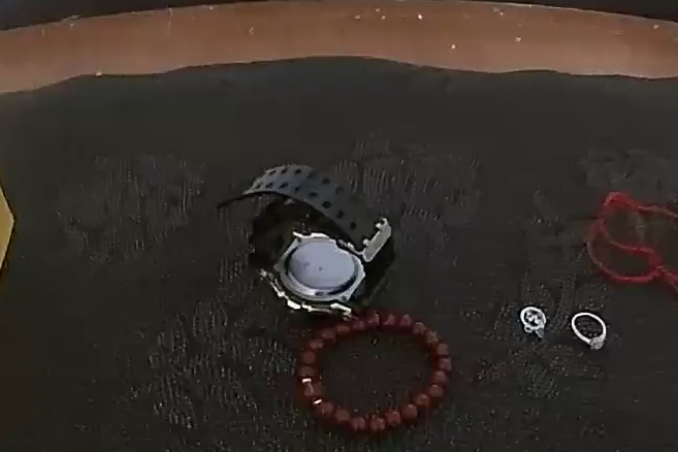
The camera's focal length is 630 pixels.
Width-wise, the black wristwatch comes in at 71 mm.
